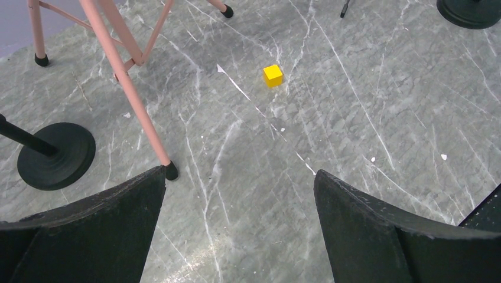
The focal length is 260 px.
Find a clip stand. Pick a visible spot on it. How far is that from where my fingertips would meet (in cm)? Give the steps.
Where the fingertips would meet: at (239, 173), depth ≈ 14.9 cm
Clip stand: at (58, 150), depth ≈ 38.1 cm
Ahead = object depth − fingertip depth = 38.1 − 14.9 = 23.2 cm
Right of the fingertips ≈ -28.4 cm
Down from the fingertips ≈ -0.6 cm
Total distance = √(ahead² + right² + down²) = √(23.2² + (-28.4)² + (-0.6)²) = 36.7 cm
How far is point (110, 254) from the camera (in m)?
0.091
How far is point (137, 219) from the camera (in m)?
0.113
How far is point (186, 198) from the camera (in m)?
0.366
